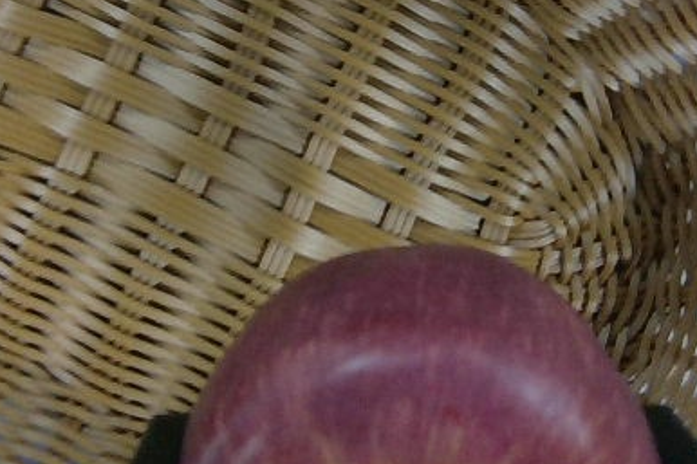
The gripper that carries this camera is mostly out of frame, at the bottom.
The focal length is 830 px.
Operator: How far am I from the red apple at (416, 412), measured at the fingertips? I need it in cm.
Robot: Something like 5.5 centimetres.
